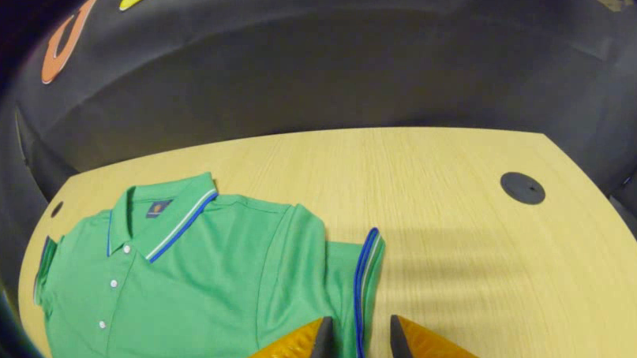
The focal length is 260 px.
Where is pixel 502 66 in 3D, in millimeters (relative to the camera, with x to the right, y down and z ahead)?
(231, -183, 242)

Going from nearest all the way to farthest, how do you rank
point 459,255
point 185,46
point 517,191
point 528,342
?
1. point 528,342
2. point 459,255
3. point 517,191
4. point 185,46

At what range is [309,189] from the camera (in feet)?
0.821

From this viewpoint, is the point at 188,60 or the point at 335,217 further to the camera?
the point at 188,60

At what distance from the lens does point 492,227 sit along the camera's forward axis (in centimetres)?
17.2

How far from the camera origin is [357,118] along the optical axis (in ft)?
1.134

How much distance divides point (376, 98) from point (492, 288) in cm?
28.4

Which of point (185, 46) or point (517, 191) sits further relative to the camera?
point (185, 46)

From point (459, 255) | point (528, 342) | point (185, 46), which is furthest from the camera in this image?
point (185, 46)

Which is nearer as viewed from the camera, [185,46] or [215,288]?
[215,288]

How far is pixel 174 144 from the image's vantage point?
39.1 centimetres

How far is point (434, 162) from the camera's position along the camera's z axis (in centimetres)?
26.0

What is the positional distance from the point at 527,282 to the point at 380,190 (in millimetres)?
160

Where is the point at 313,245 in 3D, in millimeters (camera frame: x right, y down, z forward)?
(-5, 58, 191)

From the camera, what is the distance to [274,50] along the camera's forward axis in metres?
0.278

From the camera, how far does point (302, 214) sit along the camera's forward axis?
0.221 m

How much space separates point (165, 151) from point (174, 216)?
0.232m

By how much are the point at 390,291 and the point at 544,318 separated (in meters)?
0.118

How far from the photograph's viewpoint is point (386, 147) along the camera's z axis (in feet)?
0.985

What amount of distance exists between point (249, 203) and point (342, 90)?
0.651ft

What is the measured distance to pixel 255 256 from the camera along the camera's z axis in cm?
18.3

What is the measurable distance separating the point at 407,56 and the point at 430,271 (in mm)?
274

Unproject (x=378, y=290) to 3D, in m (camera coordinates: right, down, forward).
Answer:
(0.038, 0.083, 0.149)
